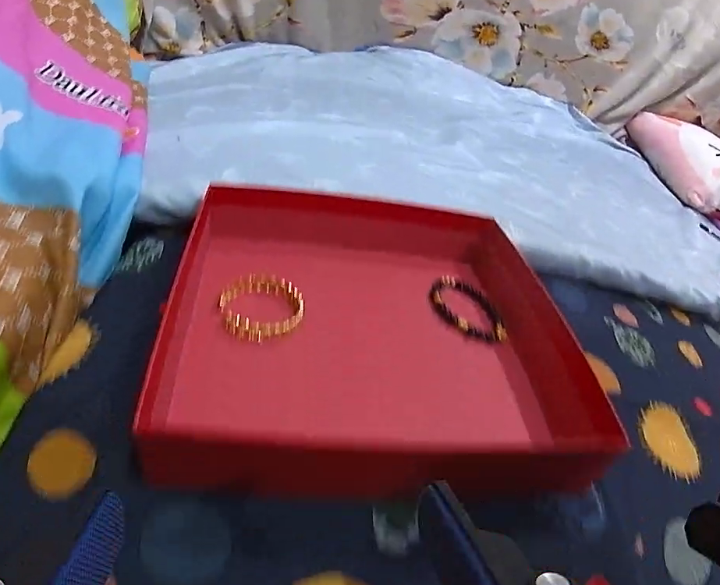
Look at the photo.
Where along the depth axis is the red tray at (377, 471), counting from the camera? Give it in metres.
approx. 0.198 m
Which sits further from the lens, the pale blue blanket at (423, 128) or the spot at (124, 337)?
the pale blue blanket at (423, 128)
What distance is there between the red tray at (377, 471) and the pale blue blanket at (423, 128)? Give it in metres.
approx. 0.600 m
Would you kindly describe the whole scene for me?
An open red box holding a gold-coloured bracelet and a dark beaded one sits on dark, patterned fabric. Behind it is a pale blue cloth in front of floral fabric, with colourful bedding at the left and a pink and white plush-looking item at the right. Parts of what looks like a gripper show along the bottom edge.
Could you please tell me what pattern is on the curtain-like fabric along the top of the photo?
Large pale flowers
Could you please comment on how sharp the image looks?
Slightly soft and blurry
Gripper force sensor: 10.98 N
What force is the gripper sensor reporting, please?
The gripper force sensor is reporting 10.98 N.
